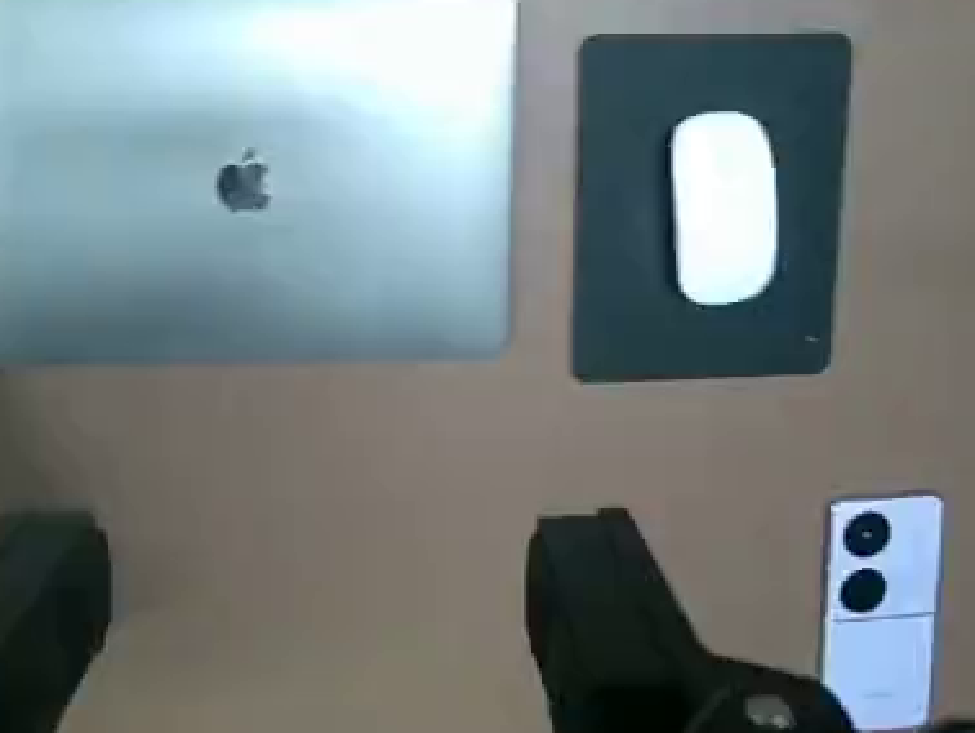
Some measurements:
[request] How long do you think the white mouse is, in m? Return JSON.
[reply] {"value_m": 0.111}
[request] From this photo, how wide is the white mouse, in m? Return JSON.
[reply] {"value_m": 0.059}
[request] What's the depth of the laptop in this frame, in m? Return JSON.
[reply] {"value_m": 0.566}
